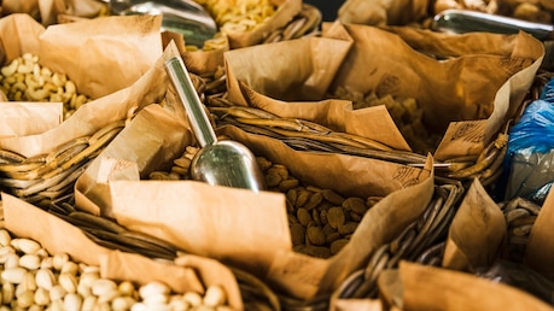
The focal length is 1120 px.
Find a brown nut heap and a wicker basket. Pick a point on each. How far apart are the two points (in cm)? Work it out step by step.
Brown nut heap: pixel (302, 205), depth ≈ 107.7 cm
Wicker basket: pixel (3, 164), depth ≈ 111.2 cm
Gap in the image plane ≈ 29.6 cm
Depth gap = 111.2 − 107.7 = 3.5 cm
Distance = √(gap in the image plane² + depth gap²) = √(29.6² + 3.5²) = 29.8 cm
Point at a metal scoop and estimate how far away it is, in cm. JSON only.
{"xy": [213, 150], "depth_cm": 108.4}
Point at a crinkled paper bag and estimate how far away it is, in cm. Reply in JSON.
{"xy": [266, 212], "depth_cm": 92.4}
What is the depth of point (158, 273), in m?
0.956
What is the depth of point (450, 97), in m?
1.250
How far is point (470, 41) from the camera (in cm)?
127.8
